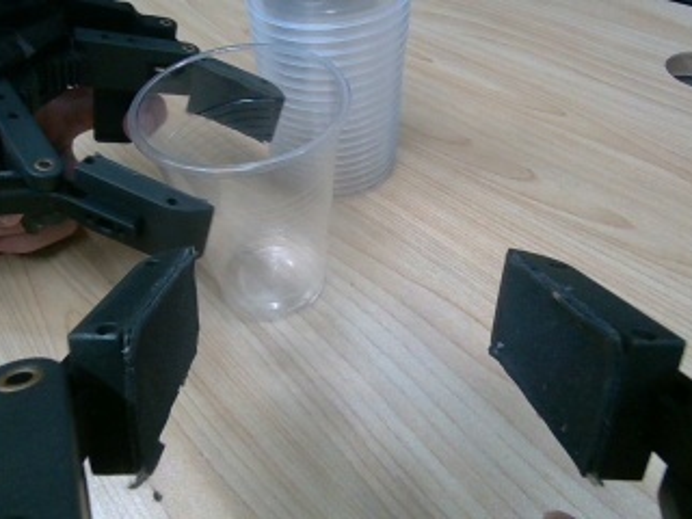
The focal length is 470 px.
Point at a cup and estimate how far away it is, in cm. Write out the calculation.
Position in the image: (232, 122)
Edge pixels: (207, 52), (325, 270)
Size in pixels = √((325 − 207)² + (270 − 52)²) = 248 px
True size ≈ 9.9 cm
Distance from the camera = focal length × true size / size in pixels = 470 × 9.9 / 248 = 18.8 cm
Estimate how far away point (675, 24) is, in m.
0.342
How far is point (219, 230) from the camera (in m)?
0.161
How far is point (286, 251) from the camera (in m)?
0.174
